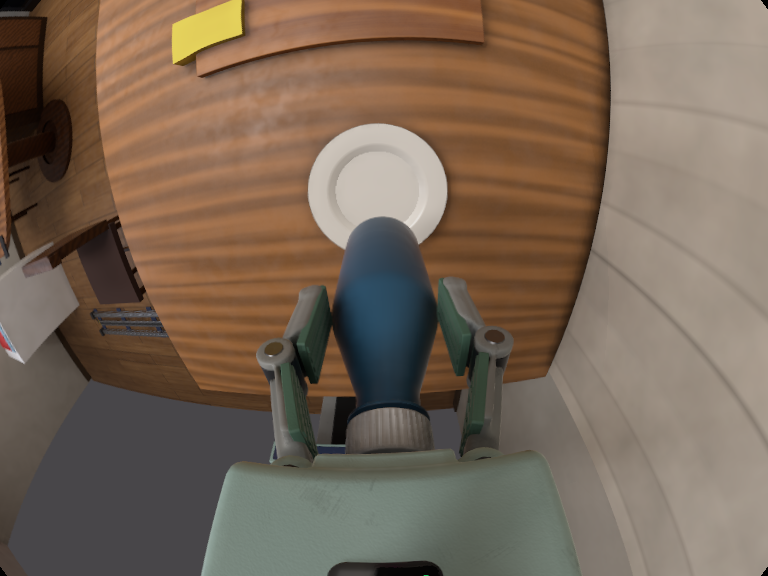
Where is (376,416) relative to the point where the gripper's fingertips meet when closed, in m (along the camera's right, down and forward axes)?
(-0.002, 0.030, -0.047)

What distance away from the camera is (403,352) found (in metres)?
0.115

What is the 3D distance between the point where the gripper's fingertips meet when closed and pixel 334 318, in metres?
0.027

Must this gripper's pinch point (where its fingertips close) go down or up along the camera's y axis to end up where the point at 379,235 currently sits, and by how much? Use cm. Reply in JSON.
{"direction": "up", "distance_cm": 4.7}

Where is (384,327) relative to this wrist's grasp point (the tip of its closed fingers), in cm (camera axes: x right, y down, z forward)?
(0.0, 0.4, -1.5)

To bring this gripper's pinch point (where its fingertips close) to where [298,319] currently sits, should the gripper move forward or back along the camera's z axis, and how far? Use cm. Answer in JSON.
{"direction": "back", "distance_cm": 2.0}

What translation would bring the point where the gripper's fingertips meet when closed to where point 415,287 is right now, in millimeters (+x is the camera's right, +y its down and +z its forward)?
(16, -13, 4)

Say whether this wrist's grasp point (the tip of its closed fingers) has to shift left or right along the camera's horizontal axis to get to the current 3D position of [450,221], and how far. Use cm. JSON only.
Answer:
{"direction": "right", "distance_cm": 11.3}

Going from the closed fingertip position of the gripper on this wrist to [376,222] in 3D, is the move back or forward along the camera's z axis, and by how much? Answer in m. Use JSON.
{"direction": "forward", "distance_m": 0.072}

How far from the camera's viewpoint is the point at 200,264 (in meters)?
0.497

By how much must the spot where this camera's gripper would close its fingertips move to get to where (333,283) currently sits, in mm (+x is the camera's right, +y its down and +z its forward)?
(-94, -21, 391)

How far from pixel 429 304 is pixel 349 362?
0.161ft

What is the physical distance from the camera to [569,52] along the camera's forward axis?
0.295 metres

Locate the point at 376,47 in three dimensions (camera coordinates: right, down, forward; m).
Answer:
(-0.011, -0.355, 0.317)

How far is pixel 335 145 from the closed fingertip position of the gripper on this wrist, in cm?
34.4

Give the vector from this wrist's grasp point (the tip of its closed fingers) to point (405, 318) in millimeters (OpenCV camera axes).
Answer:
(10, 0, -10)

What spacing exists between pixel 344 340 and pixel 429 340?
0.040m

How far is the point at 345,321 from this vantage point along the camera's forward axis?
0.133 m

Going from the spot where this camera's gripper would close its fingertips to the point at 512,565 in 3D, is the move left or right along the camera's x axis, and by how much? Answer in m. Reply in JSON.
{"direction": "right", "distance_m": 0.022}

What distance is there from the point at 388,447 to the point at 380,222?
16.1cm
